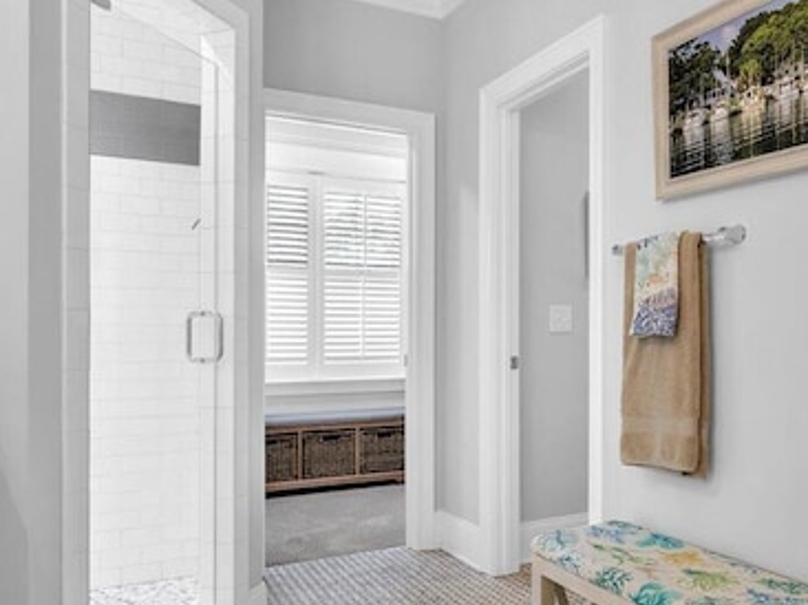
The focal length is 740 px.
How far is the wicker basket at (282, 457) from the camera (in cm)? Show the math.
Edge pixels: (281, 432), (282, 482)
Actual size ≈ 33.8 cm
Apparent size = √((282 − 281)² + (482 − 432)²) = 50 px
Depth = focal length × actual size / apparent size = 740 × 33.8 / 50 = 500.2 cm
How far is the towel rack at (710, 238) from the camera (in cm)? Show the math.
Edge pixels: (613, 255), (747, 233)
Actual size ≈ 38.0 cm
Apparent size = √((747 − 613)² + (255 − 233)²) = 136 px
Depth = focal length × actual size / apparent size = 740 × 38.0 / 136 = 206.8 cm
